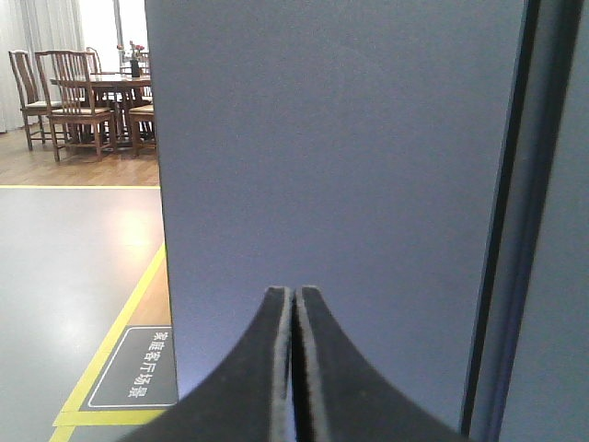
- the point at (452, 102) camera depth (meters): 0.481
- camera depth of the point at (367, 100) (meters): 0.477
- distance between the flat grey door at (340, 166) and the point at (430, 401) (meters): 0.342
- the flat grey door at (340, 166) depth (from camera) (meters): 0.500
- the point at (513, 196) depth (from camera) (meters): 0.543
